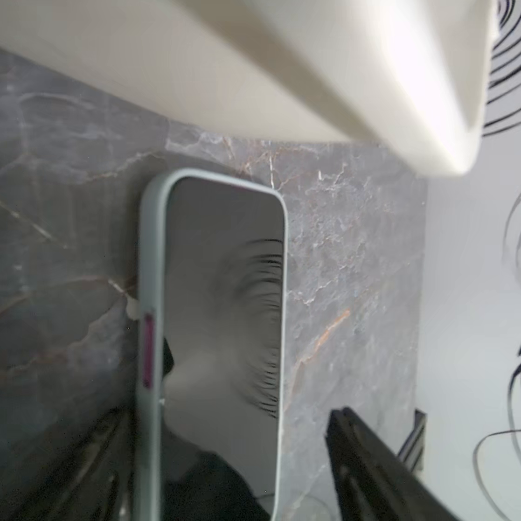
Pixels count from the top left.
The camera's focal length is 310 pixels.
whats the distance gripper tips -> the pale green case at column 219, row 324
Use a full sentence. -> The pale green case at column 219, row 324 is located 0.030 metres from the end effector's fingertips.
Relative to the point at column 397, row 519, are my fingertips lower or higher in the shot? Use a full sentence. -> In the shot, the fingertips appear higher than the point at column 397, row 519.
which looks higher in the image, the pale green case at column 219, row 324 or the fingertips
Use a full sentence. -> In the image, the pale green case at column 219, row 324 appears higher than the fingertips.
